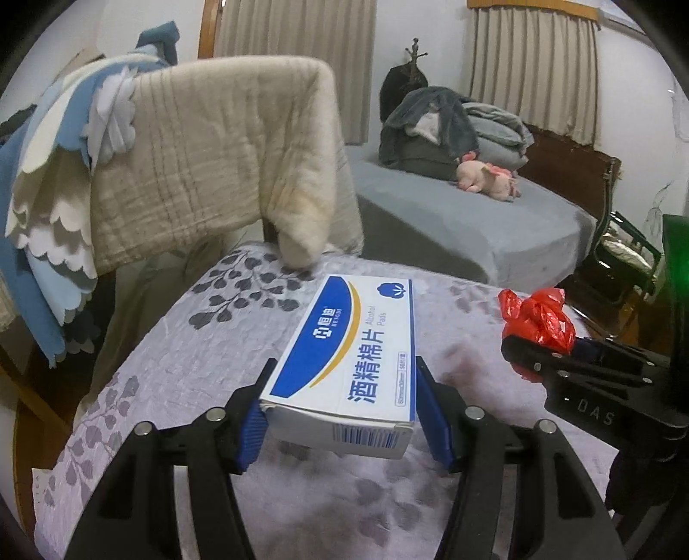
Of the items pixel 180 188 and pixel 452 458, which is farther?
pixel 180 188

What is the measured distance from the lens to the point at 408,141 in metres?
1.185

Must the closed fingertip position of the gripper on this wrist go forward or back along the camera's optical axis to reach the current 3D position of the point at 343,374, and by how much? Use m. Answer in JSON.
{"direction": "back", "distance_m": 0.034}

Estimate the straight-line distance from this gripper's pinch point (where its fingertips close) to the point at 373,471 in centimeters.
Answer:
10.0

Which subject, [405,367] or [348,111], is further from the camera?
[348,111]

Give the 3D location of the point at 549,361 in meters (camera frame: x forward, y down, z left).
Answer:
(0.109, 0.037, -0.114)

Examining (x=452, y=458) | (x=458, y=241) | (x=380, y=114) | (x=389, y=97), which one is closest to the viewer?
(x=452, y=458)

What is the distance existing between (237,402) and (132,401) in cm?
18.9

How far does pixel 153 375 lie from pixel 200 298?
11.7cm

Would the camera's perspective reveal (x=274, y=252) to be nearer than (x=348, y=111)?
Yes

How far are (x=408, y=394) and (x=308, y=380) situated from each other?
0.037 metres

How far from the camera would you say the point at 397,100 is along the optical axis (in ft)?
6.761

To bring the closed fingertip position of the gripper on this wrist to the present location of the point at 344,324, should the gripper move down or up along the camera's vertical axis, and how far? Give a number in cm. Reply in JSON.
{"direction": "up", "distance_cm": 2.1}

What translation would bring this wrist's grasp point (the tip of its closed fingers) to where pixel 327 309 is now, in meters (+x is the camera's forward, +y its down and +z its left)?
(0.001, -0.027, 0.008)

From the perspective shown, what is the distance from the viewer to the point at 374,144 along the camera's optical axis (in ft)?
7.963

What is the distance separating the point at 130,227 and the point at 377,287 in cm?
35.3

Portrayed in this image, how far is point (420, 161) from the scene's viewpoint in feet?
4.028

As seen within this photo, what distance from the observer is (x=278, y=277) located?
334mm

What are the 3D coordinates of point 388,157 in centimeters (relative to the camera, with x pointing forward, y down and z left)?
(127.5, -73.6, -24.3)

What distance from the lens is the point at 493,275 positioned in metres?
0.530

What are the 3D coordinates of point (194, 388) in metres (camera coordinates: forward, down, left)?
(0.197, 0.084, 0.133)

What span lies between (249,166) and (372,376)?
0.353 meters

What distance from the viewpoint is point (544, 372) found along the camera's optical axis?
0.112 m

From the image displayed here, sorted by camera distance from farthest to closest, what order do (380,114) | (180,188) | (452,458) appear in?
(380,114)
(180,188)
(452,458)

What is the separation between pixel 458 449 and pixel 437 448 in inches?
0.48

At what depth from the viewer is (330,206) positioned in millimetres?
322

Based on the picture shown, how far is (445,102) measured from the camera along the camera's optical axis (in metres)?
1.016
